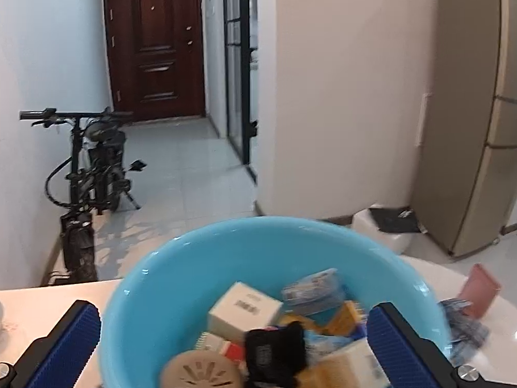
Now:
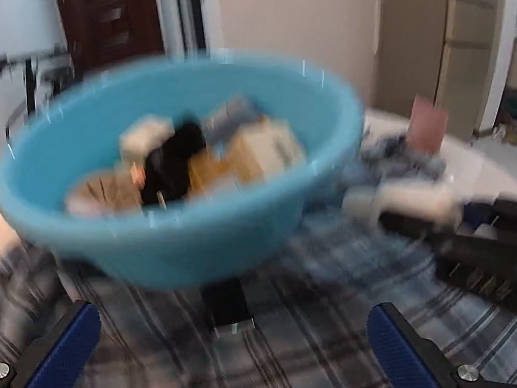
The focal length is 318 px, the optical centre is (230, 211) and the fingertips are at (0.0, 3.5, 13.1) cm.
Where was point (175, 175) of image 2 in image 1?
[282, 384]
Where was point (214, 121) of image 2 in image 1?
[301, 295]
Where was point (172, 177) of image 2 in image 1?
[279, 385]
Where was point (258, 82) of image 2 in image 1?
[348, 260]
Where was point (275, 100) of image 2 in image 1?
[364, 284]
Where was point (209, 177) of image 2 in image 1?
out of view
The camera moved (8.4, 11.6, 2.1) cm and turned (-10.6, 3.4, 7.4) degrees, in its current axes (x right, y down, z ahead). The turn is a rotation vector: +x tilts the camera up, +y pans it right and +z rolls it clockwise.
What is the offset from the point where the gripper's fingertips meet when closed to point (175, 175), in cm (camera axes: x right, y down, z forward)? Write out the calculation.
In image 1: (282, 384)
Lens distortion: too large to triangulate
Estimated depth ~ 22.2 cm
Right of the camera ~ -4.0 cm
Down from the camera ~ -2.6 cm
From the fingertips = (right, down, depth) - fingertips = (-4.0, -2.6, 22.2) - (0.0, 3.5, 13.1) = (-4.0, -6.1, 9.1) cm
If I closed now, would that point be between the fingertips? no
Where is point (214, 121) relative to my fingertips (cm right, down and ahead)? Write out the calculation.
In image 1: (301, 295)
Lens distortion: small
Without the rotation = (301, 295) rotated by (10.6, -3.4, -7.4) degrees = (286, 226)
Parallax in y = 226 - 121 = 105 px
Pixels from centre = 226 - 211 = 15 px
Depth = (focal length * move down - pixels from centre * move ahead) / parallax = (318 * 11.6 - 15 * 2.1) / 105 = (3688.8 - 31.5) / 105 = 3657.3 / 105 = 34.8 cm
Right of the camera ~ -1.9 cm
Down from the camera ~ -10.2 cm
From the fingertips = (right, down, depth) - fingertips = (-1.9, -10.2, 34.8) - (0.0, 3.5, 13.1) = (-1.9, -13.7, 21.7) cm
If I closed now, would that point be between the fingertips? no
